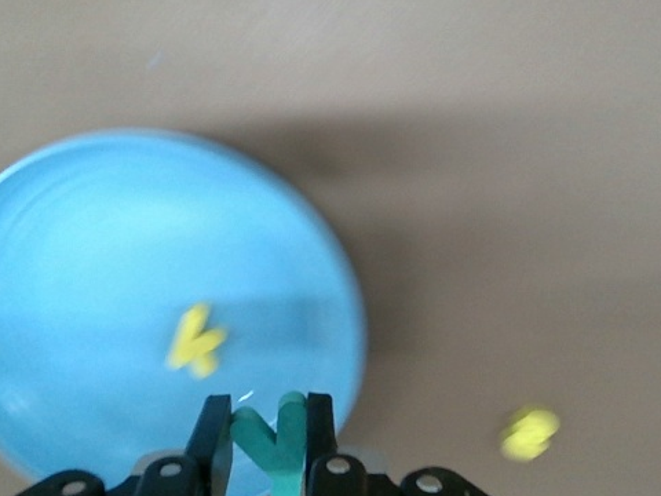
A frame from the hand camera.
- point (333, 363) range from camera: 257 mm.
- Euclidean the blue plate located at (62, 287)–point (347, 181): 147 mm.
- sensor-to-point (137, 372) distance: 268 mm.
